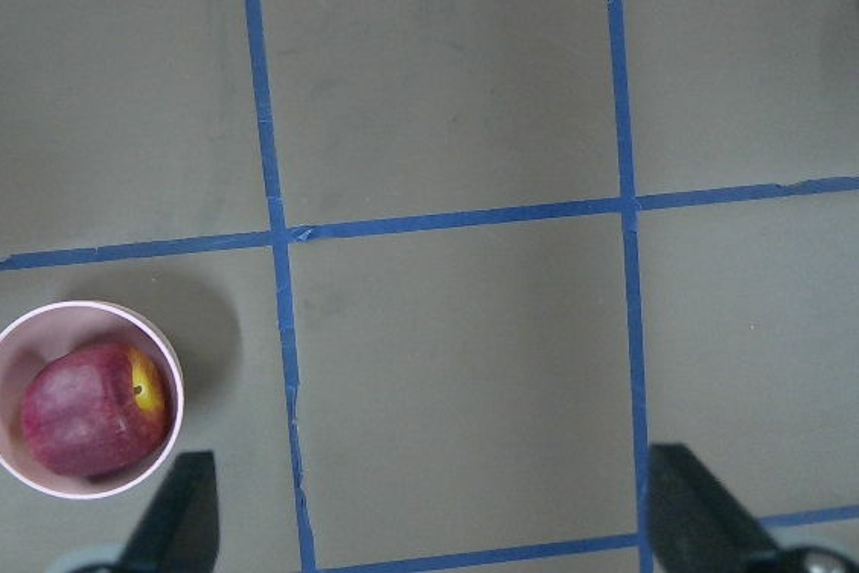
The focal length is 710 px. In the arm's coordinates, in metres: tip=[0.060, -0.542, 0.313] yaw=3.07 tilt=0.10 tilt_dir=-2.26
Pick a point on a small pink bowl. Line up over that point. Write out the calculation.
Small pink bowl: pixel (47, 332)
Spot straight below the gripper: (370, 287)
Offset right in the picture ≈ -0.205 m
Offset up in the picture ≈ -0.020 m
Picture right, in the arm's axes = (cos(yaw), sin(yaw)) = (cos(3.07), sin(3.07)) = (-0.997, 0.072)
Picture up, in the arm's axes = (-sin(yaw), cos(yaw)) = (-0.072, -0.997)
Move = offset right × picture right + offset up × picture up = -0.205 × (-0.997, 0.072) + (-0.020) × (-0.072, -0.997) = (0.206, 0.005) m
New position = tip + move = (0.060, -0.542) + (0.206, 0.005) = (0.266, -0.537) m
Distance to move = √(0.206² + 0.005²) = 0.206 m
Already lined up (within 0.02 m)? 0.206 ≥ 0.02, so no
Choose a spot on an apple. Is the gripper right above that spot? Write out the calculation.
Apple: pixel (95, 409)
Spot straight below the gripper: (370, 287)
Offset right in the picture ≈ -0.160 m
Offset up in the picture ≈ -0.056 m
Picture right, in the arm's axes = (cos(yaw), sin(yaw)) = (cos(3.07), sin(3.07)) = (-0.997, 0.072)
Picture up, in the arm's axes = (-sin(yaw), cos(yaw)) = (-0.072, -0.997)
Move = offset right × picture right + offset up × picture up = -0.160 × (-0.997, 0.072) + (-0.056) × (-0.072, -0.997) = (0.164, 0.044) m
New position = tip + move = (0.060, -0.542) + (0.164, 0.044) = (0.224, -0.498) m
Distance to move = √(0.164² + 0.044²) = 0.170 m
Lined up (within 0.02 m)? 0.170 ≥ 0.02, so no
